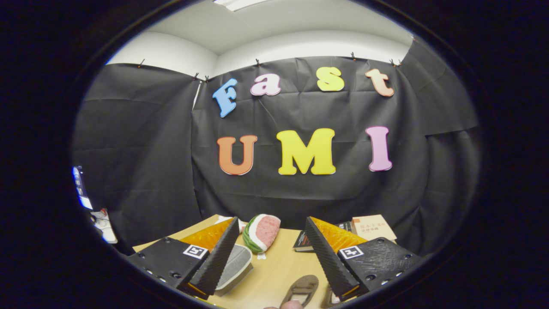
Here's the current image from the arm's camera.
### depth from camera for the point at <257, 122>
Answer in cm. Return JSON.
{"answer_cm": 94.2}

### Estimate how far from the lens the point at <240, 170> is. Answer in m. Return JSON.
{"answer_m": 0.955}

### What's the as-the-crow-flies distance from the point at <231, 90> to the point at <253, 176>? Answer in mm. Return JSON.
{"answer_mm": 855}

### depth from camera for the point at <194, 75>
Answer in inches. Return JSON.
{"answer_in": 42.0}

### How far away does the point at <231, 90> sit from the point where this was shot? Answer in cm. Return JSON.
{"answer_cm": 102.9}

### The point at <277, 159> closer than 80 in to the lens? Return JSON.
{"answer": true}

